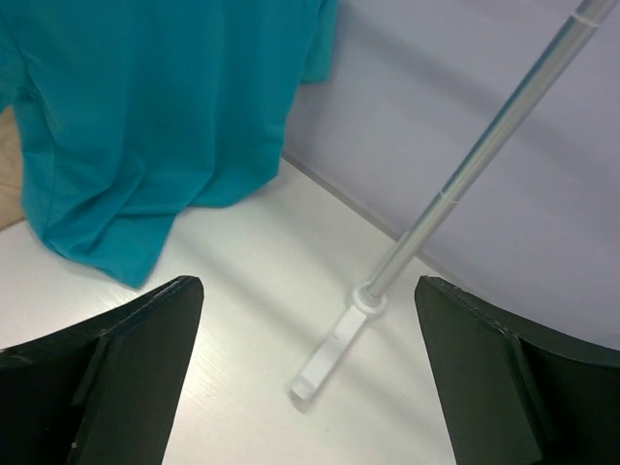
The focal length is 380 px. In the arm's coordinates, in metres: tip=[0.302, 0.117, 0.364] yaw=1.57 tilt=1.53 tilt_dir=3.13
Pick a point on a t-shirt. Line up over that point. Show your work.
T-shirt: pixel (151, 104)
Where the gripper would land: (208, 445)
Error right in the picture ≈ -0.148 m
Error up in the picture ≈ 0.359 m
Picture right, in the arm's axes = (cos(yaw), sin(yaw)) = (cos(1.57), sin(1.57)) = (0.001, 1.000)
Picture up, in the arm's axes = (-sin(yaw), cos(yaw)) = (-1.000, 0.001)
Move = error right × picture right + error up × picture up = -0.148 × (0.001, 1.000) + 0.359 × (-1.000, 0.001) = (-0.359, -0.148) m
New position = tip + move = (0.302, 0.117) + (-0.359, -0.148) = (-0.057, -0.031) m
Length of the move = √((-0.359)² + (-0.148)²) = 0.388 m
Lined up before the move (within 0.02 m)? 0.388 ≥ 0.02, so no
